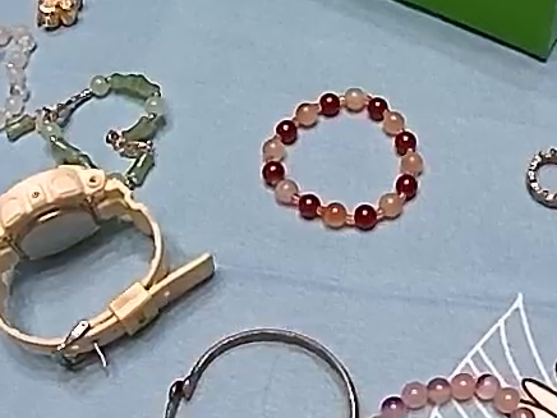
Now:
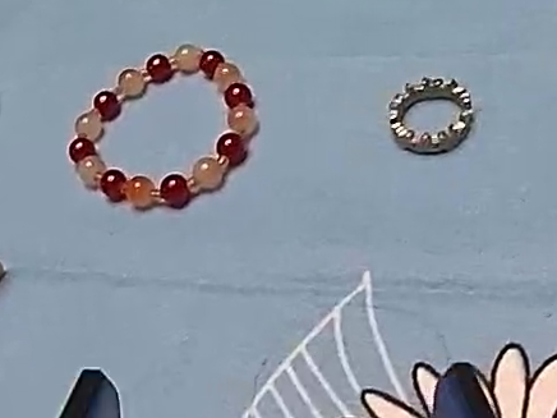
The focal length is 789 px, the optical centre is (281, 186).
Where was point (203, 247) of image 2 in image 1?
[391, 264]
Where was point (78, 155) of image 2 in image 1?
[272, 176]
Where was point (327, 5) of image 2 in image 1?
[465, 69]
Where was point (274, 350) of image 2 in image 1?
[458, 349]
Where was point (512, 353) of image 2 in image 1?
out of view
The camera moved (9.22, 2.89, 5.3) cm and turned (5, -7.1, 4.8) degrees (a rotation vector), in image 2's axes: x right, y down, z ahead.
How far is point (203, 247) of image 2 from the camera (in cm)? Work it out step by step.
Match in image 1: (391, 264)
Lens distortion: small
Corrected for the turn = (391, 264) rotated by (-5, 7.1, -4.8) degrees = (504, 323)
Shift in x = 504 - 203 = 301 px
Pixels from centre = 504 - 281 = 223 px
Depth = (focal length · move right - pixels from centre · move ahead) / shift = (789 · 9.22 - 223 · 5.3) / 301 = (7274.58 - 1181.9) / 301 = 6092.68 / 301 = 20.2 cm
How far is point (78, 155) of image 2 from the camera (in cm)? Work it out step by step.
Match in image 1: (272, 176)
Lens distortion: small
Corrected for the turn = (272, 176) rotated by (-5, 7.1, -4.8) degrees = (372, 242)
Shift in x = 372 - 78 = 294 px
Pixels from centre = 372 - 281 = 91 px
Depth = (focal length · move right - pixels from centre · move ahead) / shift = (789 · 9.22 - 91 · 5.3) / 294 = (7274.58 - 482.3) / 294 = 6792.28 / 294 = 23.1 cm
